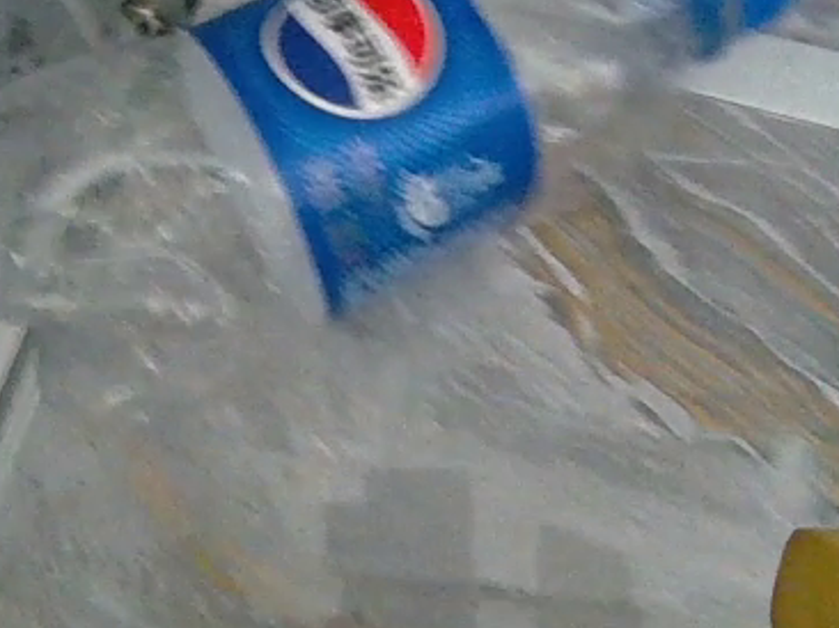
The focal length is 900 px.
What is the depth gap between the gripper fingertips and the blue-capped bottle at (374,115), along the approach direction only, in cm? 6.2 centimetres from the fingertips.
